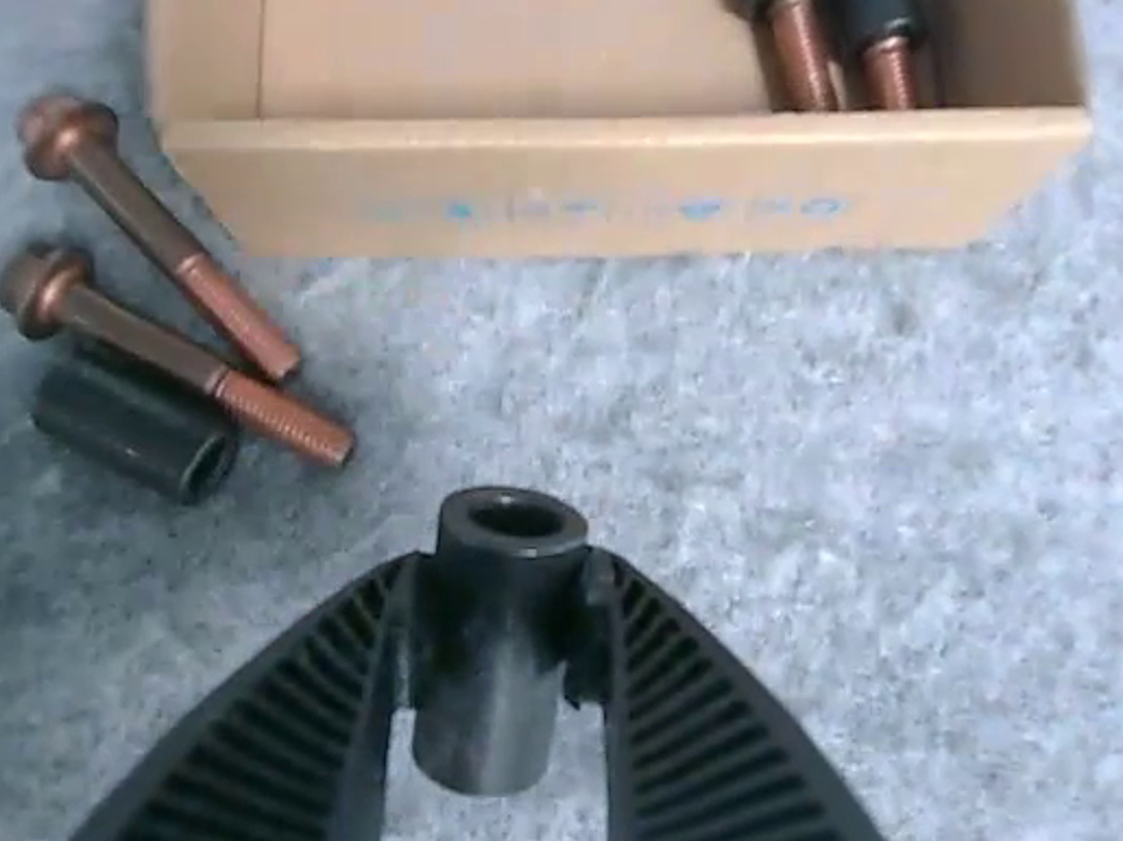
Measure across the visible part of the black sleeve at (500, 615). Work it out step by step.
Physical span ~ 3.9 cm
Edge pixels: (477, 793), (517, 488)
Apparent span = sqrt((517 - 477)**2 + (793 - 488)**2) = 308 px
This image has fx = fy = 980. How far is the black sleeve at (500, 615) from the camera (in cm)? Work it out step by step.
Depth = focal length * physical span / apparent span = 980 * 3.9 / 308 = 12.4 cm
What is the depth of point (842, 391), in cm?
20.1
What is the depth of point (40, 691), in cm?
18.6
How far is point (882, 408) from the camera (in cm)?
20.0
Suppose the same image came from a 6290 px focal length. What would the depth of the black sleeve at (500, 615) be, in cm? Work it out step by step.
Depth = focal length * physical span / apparent span = 6290 * 3.9 / 308 = 79.6 cm
